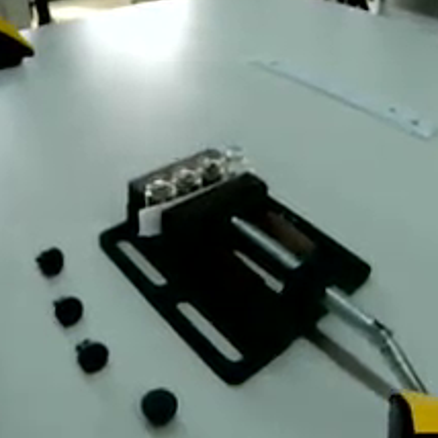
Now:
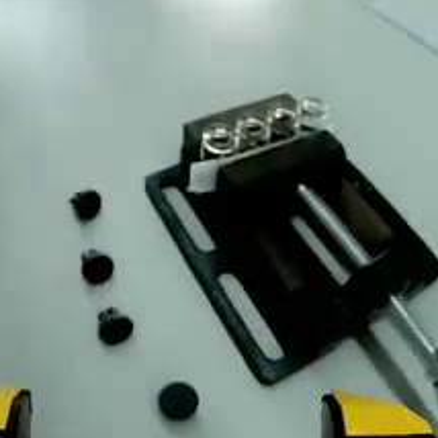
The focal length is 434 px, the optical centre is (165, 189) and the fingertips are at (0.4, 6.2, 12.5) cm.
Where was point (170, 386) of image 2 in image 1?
[151, 393]
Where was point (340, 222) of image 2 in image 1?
[275, 241]
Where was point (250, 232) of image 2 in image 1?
[198, 267]
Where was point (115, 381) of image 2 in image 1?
[99, 400]
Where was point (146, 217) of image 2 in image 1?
[104, 266]
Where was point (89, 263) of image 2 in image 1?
[60, 306]
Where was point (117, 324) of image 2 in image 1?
[94, 351]
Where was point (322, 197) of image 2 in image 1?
[254, 224]
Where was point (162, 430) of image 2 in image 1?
[147, 434]
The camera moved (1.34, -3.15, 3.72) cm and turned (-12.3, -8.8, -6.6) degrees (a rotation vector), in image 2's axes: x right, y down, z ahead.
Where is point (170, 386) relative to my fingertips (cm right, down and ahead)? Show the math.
Match in image 1: (151, 393)
Lens distortion: large, but it has little effect on this depth
Corrected for the turn = (151, 393) rotated by (12.3, 8.8, 6.6) degrees = (200, 290)
Shift in y = 290 − 386 = -96 px
Pixels from centre = 290 − 189 = 101 px
Depth = (focal length × move down − pixels from centre × move ahead) / shift = (434 × (-3.15) − 101 × 3.72) / (-96) = (-1367.1 − 375.72) / (-96) = -1742.82 / (-96) = 18.2 cm
Right of the camera ≈ 0.2 cm
Down from the camera ≈ 8.9 cm
From the fingertips = (right, down, depth) − fingertips = (0.2, 8.9, 18.2) − (0.4, 6.2, 12.5) = (-0.2, 2.7, 5.7) cm
Between the fingers? no
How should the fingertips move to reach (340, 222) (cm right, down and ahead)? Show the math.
Match in image 1: (275, 241)
Lens distortion: large, but it has little effect on this depth
Corrected for the turn = (275, 241) rotated by (12.3, 8.8, 6.6) degrees = (347, 165)
Shift in y = 165 − 222 = -57 px
Pixels from centre = 165 − 189 = -24 px
Depth = (focal length × move down − pixels from centre × move ahead) / shift = (434 × (-3.15) − (-24) × 3.72) / (-57) = (-1367.1 − (-89.28)) / (-57) = -1277.82 / (-57) = 22.4 cm
Right of the camera ≈ 9.6 cm
Down from the camera ≈ 1.8 cm
From the fingertips = (right, down, depth) − fingertips = (9.6, 1.8, 22.4) − (0.4, 6.2, 12.5) = (9.2, -4.4, 9.9) cm
Between the fingers? no
